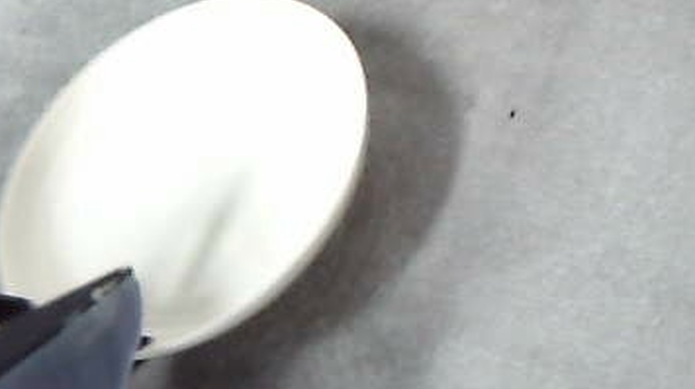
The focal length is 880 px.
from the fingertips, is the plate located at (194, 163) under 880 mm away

Yes

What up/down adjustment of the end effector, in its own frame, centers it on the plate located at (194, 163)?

Down: 118 mm

